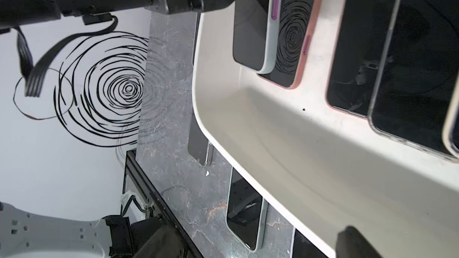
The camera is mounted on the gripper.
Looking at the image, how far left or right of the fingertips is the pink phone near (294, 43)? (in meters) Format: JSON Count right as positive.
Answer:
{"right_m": 0.040}
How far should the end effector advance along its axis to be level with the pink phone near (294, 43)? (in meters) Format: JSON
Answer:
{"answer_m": 0.219}
